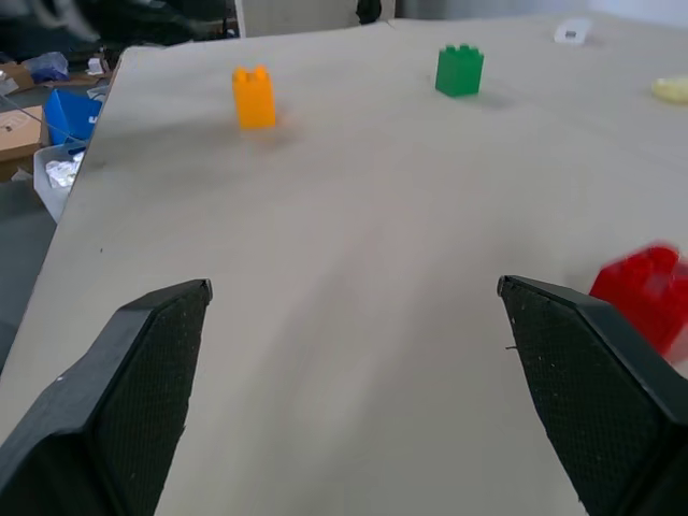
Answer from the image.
I'm trying to tell which is farther from the camera, point (227, 171) or point (569, 353). point (227, 171)
I'm trying to tell which is farther from the camera, point (103, 358) or point (386, 286). point (386, 286)
I'm trying to tell which is farther from the camera, point (578, 426) or point (59, 294). point (59, 294)
Distance from point (59, 294) to point (386, 286), in inches? Round it. roughly 6in
What's the depth to point (343, 312), in inches? Round it. roughly 8in
Could you tell me how far apart point (343, 312) and point (569, 353) really are, in inches? Round it. roughly 5in
